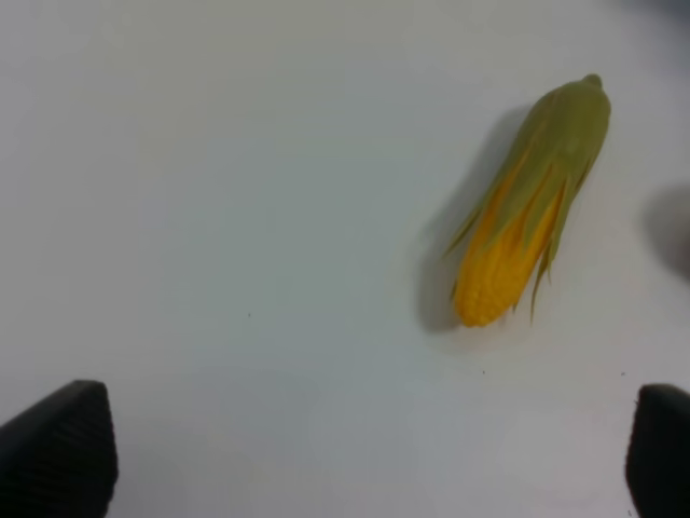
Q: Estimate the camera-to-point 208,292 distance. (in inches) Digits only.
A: 12.3
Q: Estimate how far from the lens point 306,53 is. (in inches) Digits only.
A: 14.5
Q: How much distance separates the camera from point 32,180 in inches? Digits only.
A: 12.8
